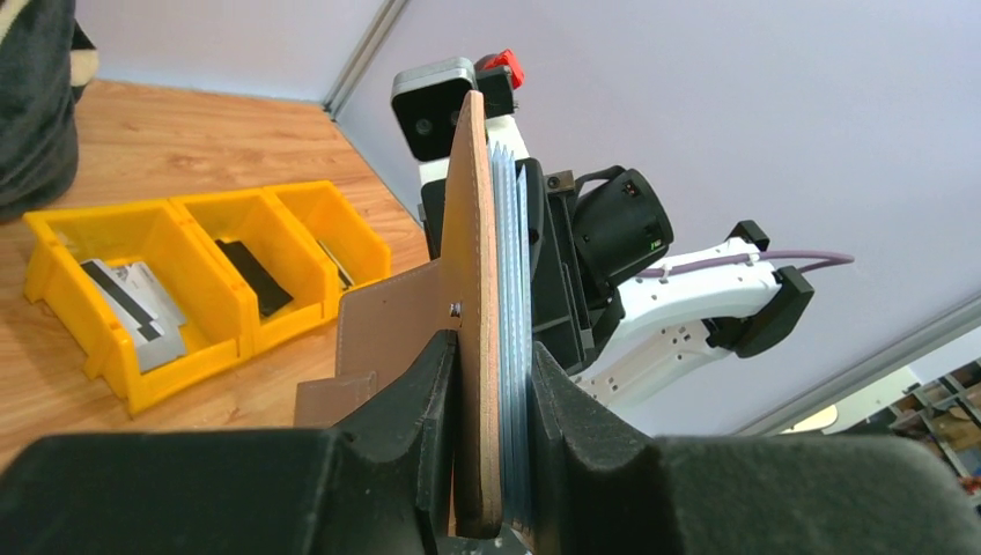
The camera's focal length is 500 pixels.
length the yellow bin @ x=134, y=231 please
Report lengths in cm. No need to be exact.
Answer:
about 19 cm
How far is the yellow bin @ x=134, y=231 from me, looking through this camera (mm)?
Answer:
about 498 mm
